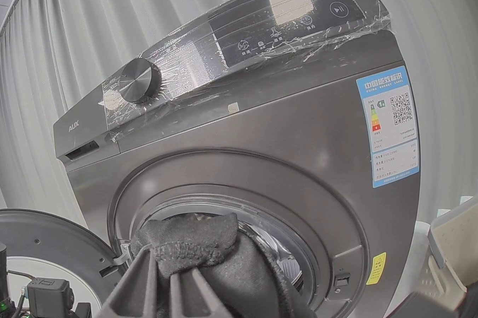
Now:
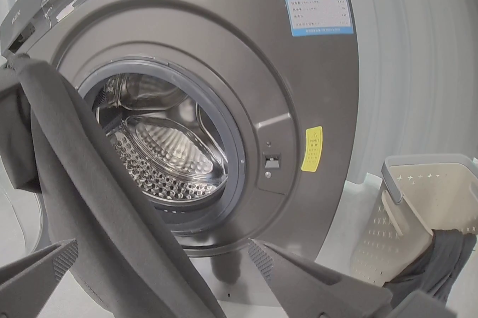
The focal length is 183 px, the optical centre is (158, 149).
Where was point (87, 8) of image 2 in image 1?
[166, 146]
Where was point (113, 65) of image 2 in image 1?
[193, 204]
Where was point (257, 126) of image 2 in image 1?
[333, 257]
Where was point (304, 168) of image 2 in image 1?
[368, 282]
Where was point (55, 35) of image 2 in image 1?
[125, 162]
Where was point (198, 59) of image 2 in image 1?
[283, 206]
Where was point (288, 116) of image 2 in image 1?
[360, 246]
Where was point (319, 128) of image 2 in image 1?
[384, 254]
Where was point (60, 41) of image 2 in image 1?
[130, 168]
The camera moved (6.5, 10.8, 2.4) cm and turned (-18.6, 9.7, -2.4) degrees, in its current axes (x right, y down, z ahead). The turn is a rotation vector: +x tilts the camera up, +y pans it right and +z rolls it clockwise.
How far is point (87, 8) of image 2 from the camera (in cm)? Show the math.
In image 1: (166, 146)
Lens distortion: too large to triangulate
Depth ≈ 20.0 cm
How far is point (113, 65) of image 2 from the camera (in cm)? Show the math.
In image 1: (193, 204)
Lens distortion: too large to triangulate
Depth ≈ 23.3 cm
